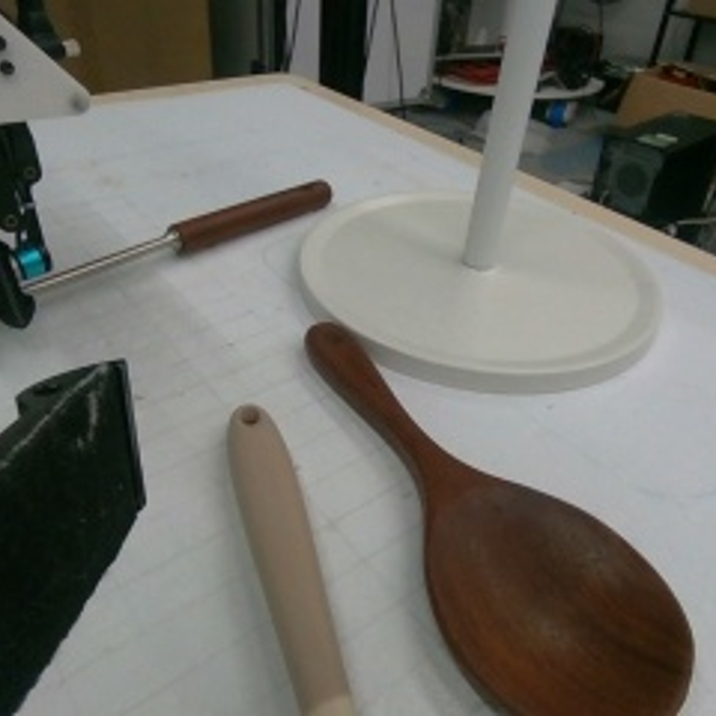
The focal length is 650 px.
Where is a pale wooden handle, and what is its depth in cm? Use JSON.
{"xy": [264, 475], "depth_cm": 23.2}
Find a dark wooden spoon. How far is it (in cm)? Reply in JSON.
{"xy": [562, 622], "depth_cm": 19.4}
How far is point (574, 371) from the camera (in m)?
0.30
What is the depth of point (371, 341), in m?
0.31
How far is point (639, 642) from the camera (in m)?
0.19
